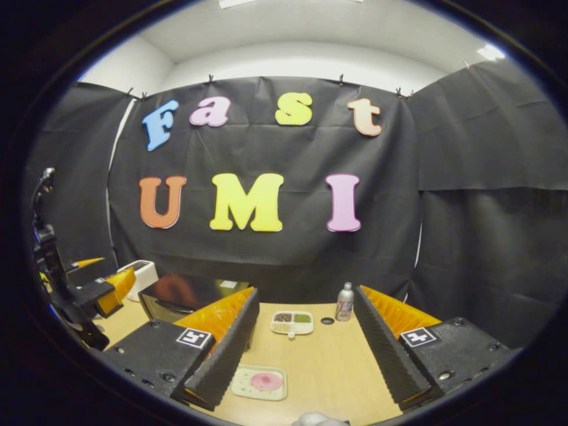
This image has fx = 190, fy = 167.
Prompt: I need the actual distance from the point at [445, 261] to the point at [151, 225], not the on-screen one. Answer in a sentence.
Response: The distance separating the point at [445, 261] and the point at [151, 225] is roughly 148.8 cm.

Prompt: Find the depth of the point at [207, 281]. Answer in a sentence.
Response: Seen from the camera, the point at [207, 281] lies at a depth of 59.7 cm.

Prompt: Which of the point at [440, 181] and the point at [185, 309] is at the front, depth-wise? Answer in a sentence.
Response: Of the point at [440, 181] and the point at [185, 309], the lower depth value goes to the point at [185, 309].

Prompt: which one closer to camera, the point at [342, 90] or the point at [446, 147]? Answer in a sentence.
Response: When the point at [342, 90] and the point at [446, 147] are compared by distance to the camera, the closer is the point at [446, 147].

